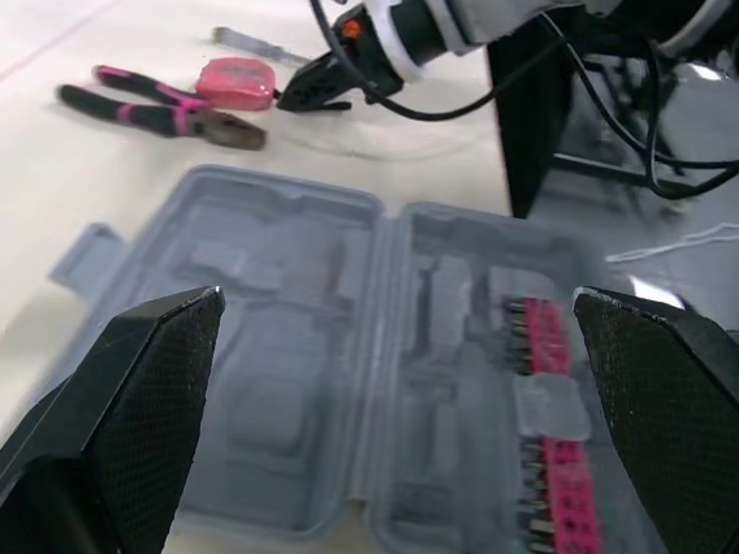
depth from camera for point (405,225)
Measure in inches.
Around 11.1 in.
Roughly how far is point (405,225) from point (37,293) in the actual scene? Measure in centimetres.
Around 18.7 cm.
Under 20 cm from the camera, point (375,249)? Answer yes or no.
No.
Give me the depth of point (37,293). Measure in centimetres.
Around 24.0 cm.
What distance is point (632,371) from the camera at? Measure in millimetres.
Around 86 mm.
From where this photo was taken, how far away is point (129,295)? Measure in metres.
Around 0.230 m.
